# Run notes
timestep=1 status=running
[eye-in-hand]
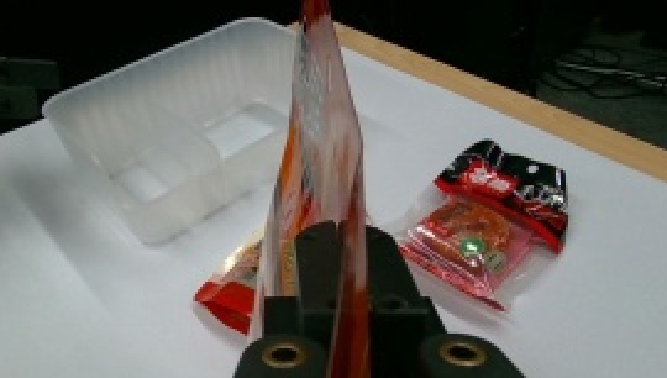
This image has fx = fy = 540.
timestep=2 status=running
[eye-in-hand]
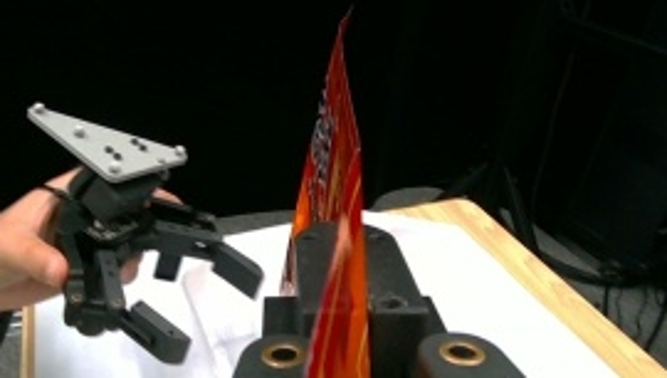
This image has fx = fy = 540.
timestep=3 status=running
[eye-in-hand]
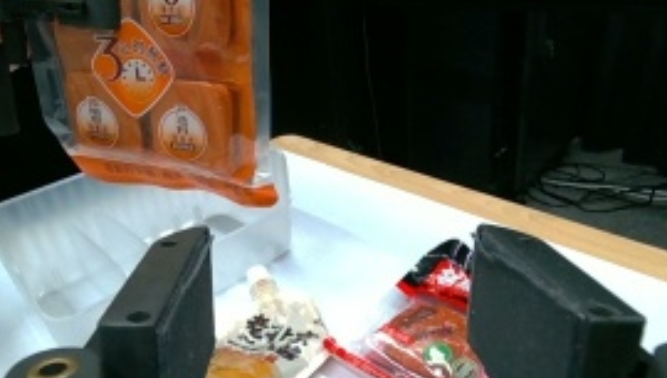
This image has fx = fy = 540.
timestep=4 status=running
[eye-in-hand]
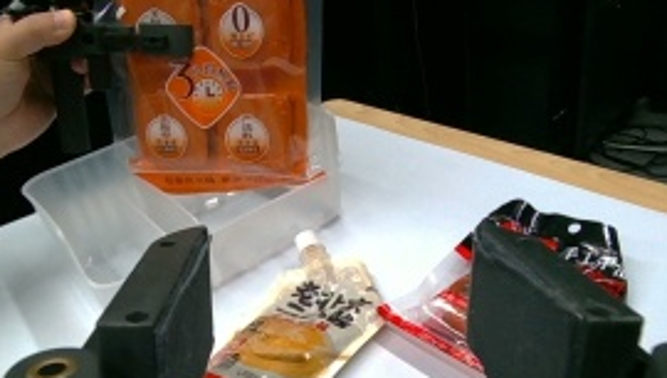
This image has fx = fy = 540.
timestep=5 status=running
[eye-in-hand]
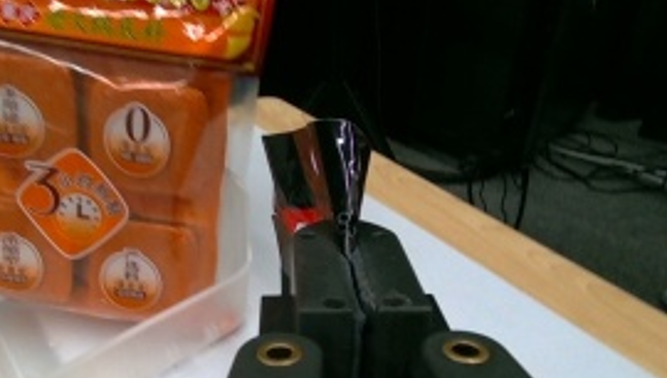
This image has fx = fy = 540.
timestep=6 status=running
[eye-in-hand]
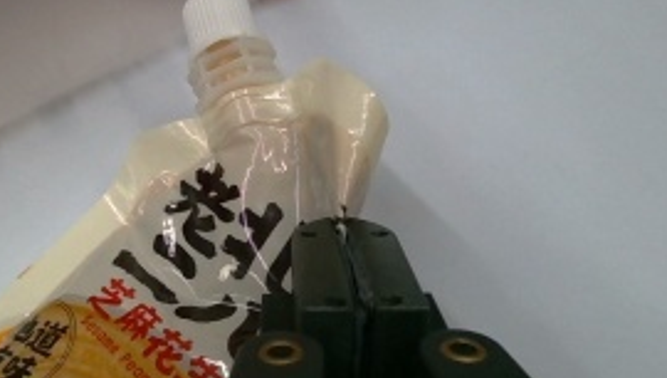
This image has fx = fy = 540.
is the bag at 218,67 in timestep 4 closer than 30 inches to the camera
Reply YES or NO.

YES

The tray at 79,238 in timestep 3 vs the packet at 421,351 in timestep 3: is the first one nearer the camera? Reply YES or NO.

NO

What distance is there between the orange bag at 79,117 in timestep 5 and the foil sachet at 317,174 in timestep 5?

around 7.7 inches

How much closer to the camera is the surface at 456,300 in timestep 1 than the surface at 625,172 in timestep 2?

49.3 inches

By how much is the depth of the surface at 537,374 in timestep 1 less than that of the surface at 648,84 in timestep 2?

46.8 inches

